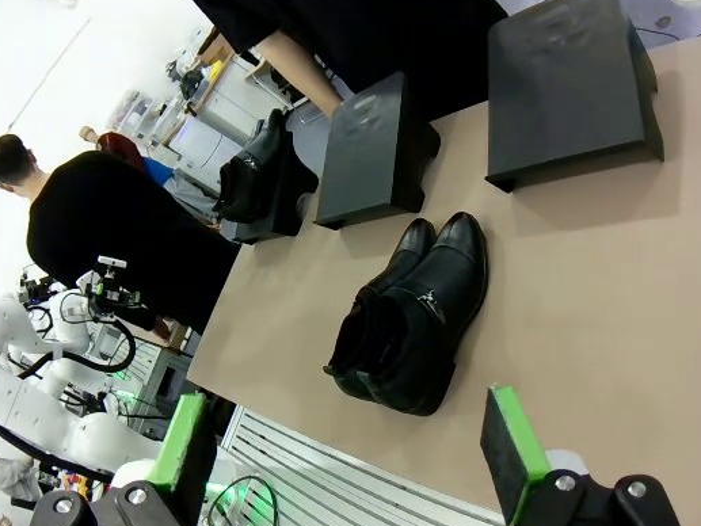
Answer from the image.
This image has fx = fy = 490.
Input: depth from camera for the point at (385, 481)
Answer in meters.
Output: 0.74
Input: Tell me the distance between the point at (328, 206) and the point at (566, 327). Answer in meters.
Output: 0.51
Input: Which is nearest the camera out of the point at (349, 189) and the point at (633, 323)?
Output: point at (633, 323)
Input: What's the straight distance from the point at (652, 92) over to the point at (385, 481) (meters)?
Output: 0.69
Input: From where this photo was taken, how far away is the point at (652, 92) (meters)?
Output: 0.51
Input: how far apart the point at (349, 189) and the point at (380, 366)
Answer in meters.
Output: 0.39
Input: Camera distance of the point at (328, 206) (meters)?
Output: 0.88
